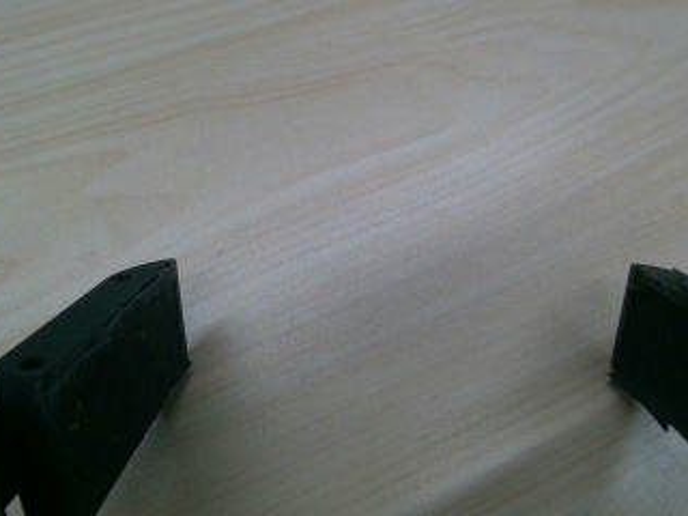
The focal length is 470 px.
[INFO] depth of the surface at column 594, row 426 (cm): 9.4
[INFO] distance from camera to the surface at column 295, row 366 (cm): 10.2
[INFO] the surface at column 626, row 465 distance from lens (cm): 8.9
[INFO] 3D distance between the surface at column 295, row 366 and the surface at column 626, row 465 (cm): 6.9
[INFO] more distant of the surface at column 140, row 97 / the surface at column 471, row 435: surface at column 140, row 97
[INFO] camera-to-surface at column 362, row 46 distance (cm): 14.7
